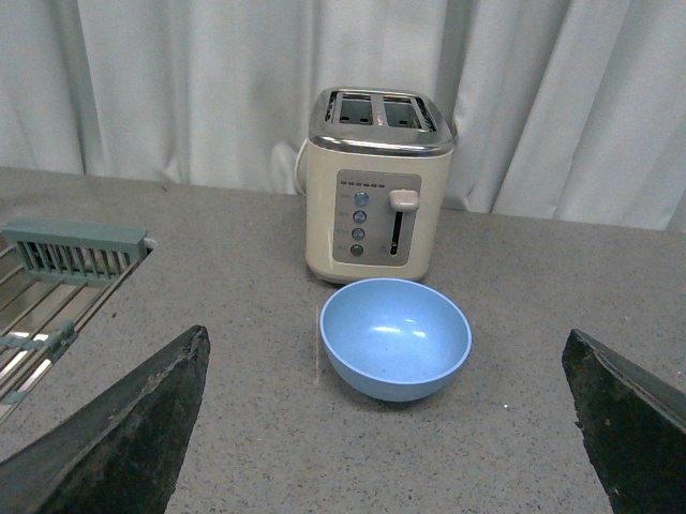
1. Is it the blue bowl near x=396, y=337 or the spot at pixel x=157, y=366 that's closer to the camera?
the spot at pixel x=157, y=366
2. I'm trying to figure out if the spot at pixel x=69, y=121 or the spot at pixel x=466, y=298 is closer to the camera. Which?
the spot at pixel x=466, y=298
3. Depth to the dish rack near x=54, y=290, please. In centimetres, please. Roughly is fine.
58 cm
4. Camera-to-spot at pixel x=84, y=79 range in centimetres? Roughly is fine.
67 cm
5. What depth would a depth sensor at the camera report for the spot at pixel x=278, y=176 in centimetres? Roughly is fine.
72 cm
